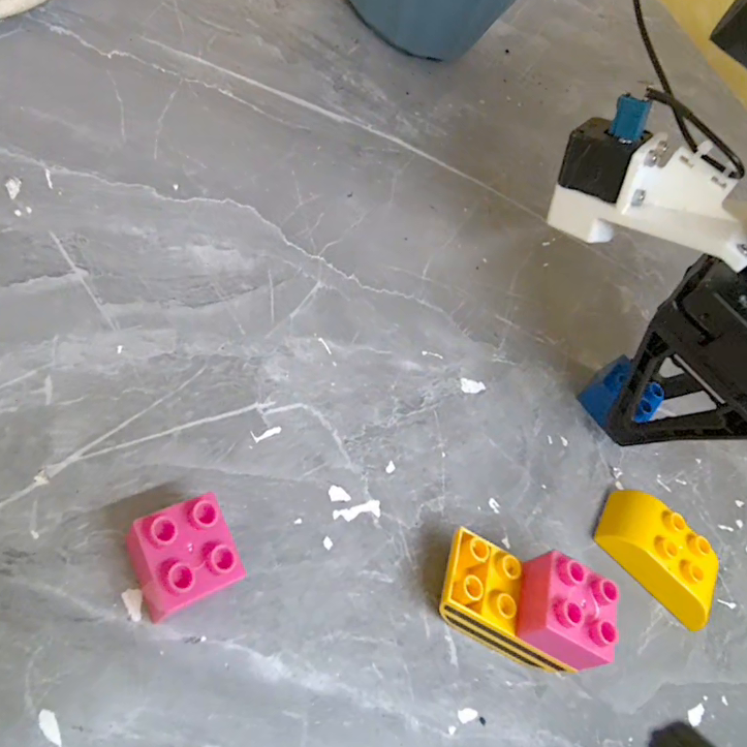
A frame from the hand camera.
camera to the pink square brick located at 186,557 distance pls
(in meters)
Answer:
Around 0.237 meters
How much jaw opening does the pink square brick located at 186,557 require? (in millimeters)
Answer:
Around 34 millimeters
